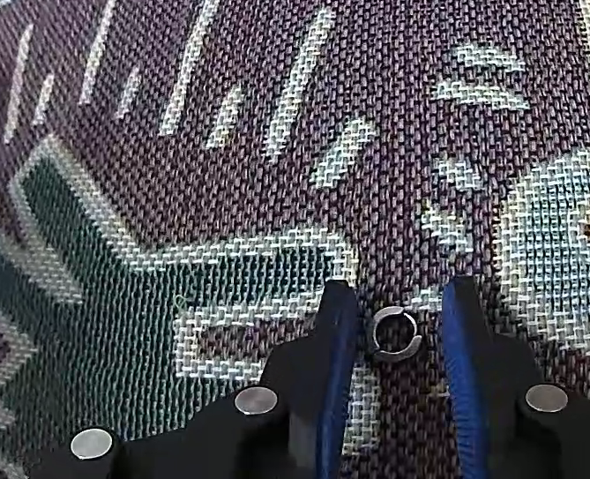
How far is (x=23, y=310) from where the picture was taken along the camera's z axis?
165 mm

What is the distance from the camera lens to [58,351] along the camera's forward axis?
15.7 centimetres

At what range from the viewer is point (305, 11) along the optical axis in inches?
6.59

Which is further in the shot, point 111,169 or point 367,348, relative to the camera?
point 111,169

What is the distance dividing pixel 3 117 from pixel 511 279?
197 millimetres

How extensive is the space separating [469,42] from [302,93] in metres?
0.05

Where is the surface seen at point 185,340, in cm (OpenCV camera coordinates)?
(-3.0, 2.8, 14.5)

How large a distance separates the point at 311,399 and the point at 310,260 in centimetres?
5.9

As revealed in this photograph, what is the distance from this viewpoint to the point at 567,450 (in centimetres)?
6.5

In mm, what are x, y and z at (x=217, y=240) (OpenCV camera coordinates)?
(-22, 1, 151)

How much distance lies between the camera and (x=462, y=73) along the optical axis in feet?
0.47

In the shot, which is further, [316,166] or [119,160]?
[119,160]

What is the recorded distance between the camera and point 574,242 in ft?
0.40

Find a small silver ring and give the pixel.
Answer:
(395,333)

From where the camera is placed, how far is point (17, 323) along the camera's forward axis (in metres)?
0.17

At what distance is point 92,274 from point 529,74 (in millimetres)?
143

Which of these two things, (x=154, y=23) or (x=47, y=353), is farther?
(x=154, y=23)

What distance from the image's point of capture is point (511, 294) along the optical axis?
0.12m
